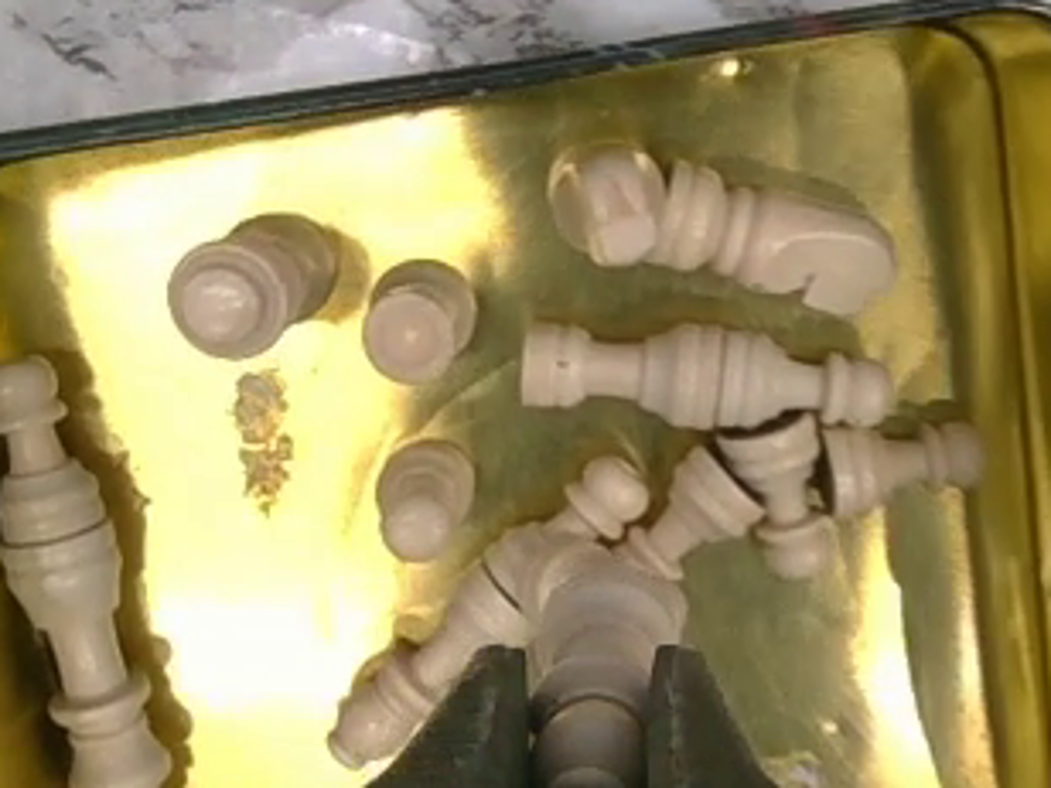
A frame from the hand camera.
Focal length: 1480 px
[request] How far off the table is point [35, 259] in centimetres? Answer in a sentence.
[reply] It's 0.0 cm up.
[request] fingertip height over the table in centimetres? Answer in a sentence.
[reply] I'd estimate 10.5 cm.
